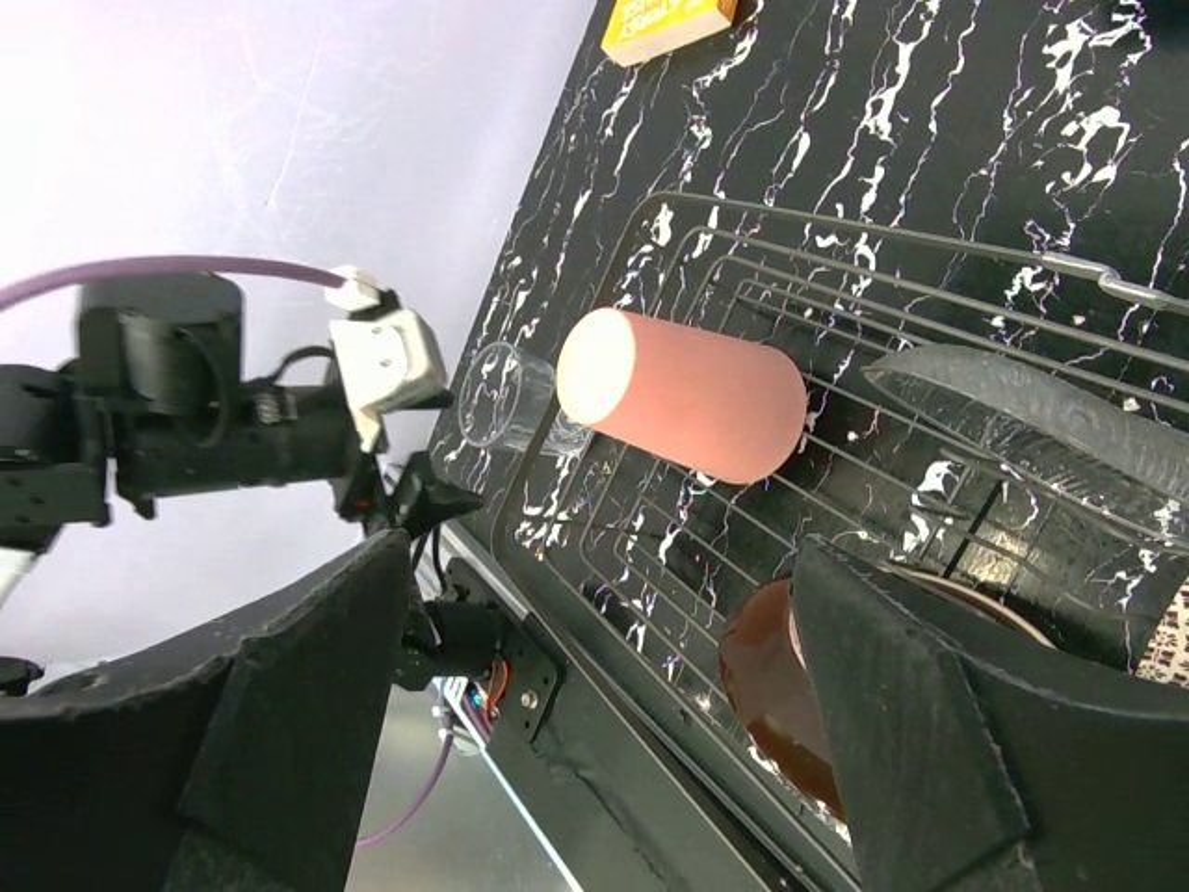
the salmon-pink cup at (708,400) - width: 7.0 cm
further back: the dish rack at (641,552) or the salmon-pink cup at (708,400): the dish rack
the dish rack at (641,552) → the salmon-pink cup at (708,400) length: 18.5 cm
